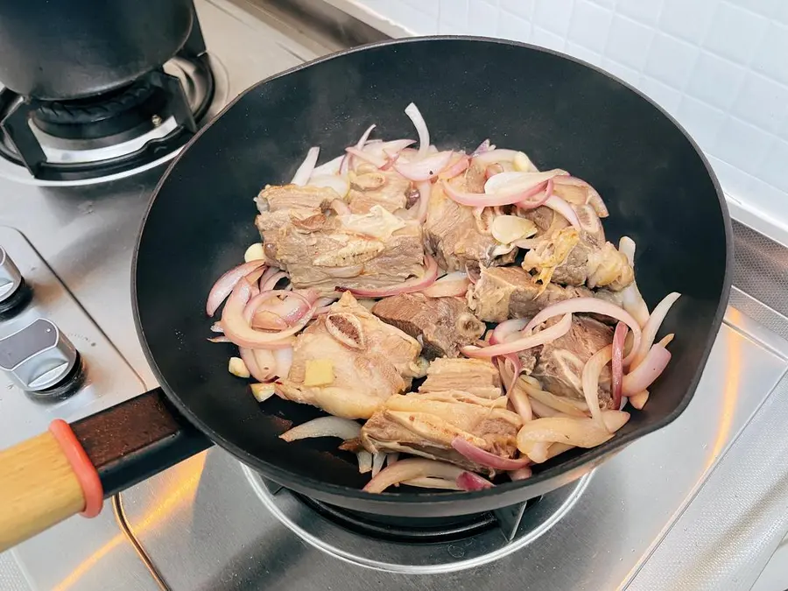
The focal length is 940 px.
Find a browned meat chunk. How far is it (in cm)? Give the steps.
Location: (340, 245)
Edges: (261, 233), (422, 257)
Span in pixels = √((422 - 261)² + (257 - 233)²) = 163 px
Real span ≈ 9.3 cm
Depth = focal length × real span / span in pixels = 940 × 9.3 / 163 = 53.6 cm
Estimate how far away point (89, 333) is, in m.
0.542
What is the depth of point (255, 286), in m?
0.541
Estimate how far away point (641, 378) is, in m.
0.465
